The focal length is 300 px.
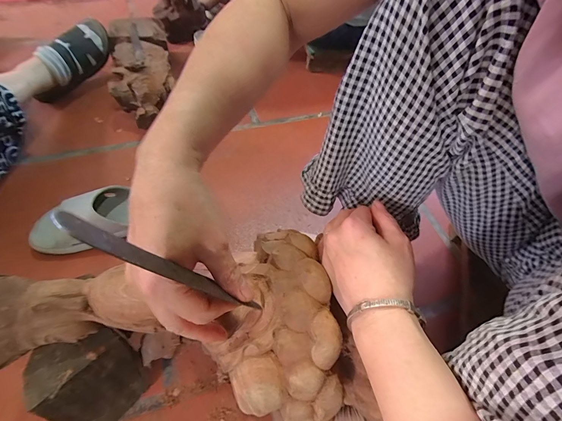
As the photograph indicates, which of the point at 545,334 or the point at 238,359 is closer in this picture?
the point at 545,334

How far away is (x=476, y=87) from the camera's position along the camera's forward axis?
22.0cm

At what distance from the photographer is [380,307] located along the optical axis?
0.224 meters

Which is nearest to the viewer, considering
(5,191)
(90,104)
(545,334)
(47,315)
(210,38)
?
(545,334)

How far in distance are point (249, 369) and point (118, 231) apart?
359mm

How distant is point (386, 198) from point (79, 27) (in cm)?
75.1

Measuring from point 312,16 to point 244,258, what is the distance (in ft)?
0.766

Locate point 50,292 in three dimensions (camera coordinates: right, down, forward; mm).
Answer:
(-219, 78, 287)

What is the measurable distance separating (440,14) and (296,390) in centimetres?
29.7

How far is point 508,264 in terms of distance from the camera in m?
0.371

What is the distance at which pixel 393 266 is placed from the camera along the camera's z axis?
241 mm

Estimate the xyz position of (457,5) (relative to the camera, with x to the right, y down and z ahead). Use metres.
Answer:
(0.115, -0.134, 0.197)

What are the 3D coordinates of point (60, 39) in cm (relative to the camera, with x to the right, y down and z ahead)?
(-46.8, -36.3, 64.0)

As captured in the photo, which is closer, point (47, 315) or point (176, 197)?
point (176, 197)

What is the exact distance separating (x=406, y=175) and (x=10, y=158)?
28.21 inches

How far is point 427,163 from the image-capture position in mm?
283

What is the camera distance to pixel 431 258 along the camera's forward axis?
56.0 centimetres

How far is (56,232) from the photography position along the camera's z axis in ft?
1.569

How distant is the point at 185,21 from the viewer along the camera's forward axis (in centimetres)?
87.2

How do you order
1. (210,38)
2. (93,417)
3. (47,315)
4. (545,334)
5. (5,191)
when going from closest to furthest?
(545,334) < (210,38) < (47,315) < (93,417) < (5,191)

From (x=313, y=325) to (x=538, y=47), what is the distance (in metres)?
0.237

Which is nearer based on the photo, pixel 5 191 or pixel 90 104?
pixel 5 191

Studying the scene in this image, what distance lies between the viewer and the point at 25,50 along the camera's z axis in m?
0.841
